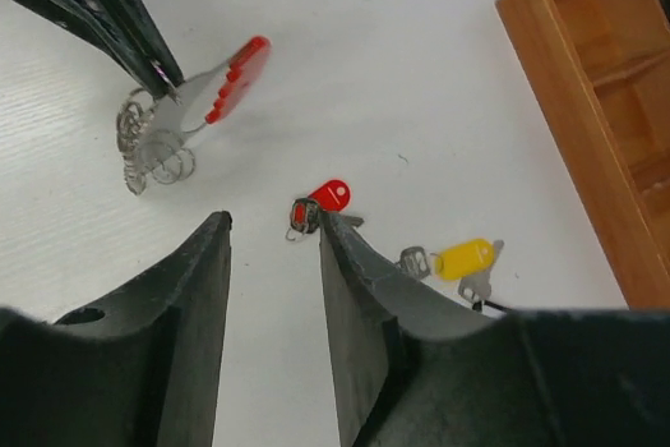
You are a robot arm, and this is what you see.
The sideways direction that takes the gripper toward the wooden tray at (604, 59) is right.
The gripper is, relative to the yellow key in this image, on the left.
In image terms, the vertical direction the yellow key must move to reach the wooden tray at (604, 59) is up.
